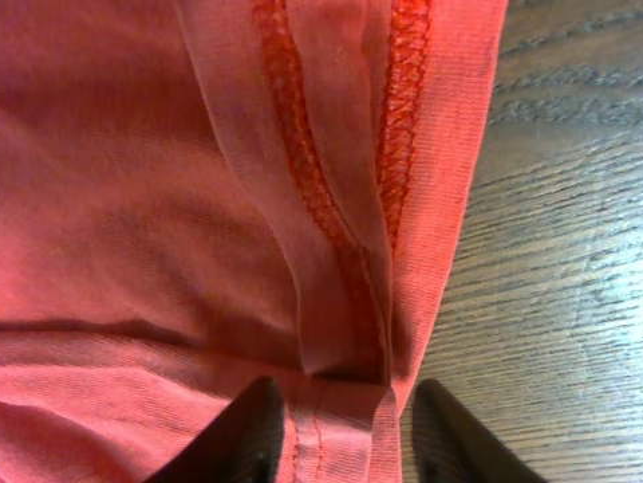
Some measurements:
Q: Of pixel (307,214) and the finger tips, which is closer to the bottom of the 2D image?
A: the finger tips
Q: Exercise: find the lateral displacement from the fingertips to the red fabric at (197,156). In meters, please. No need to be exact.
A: 0.03 left
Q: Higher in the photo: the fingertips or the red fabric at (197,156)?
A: the red fabric at (197,156)
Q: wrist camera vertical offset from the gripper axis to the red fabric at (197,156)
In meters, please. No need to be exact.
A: 0.05 up
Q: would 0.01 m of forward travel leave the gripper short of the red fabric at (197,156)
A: yes
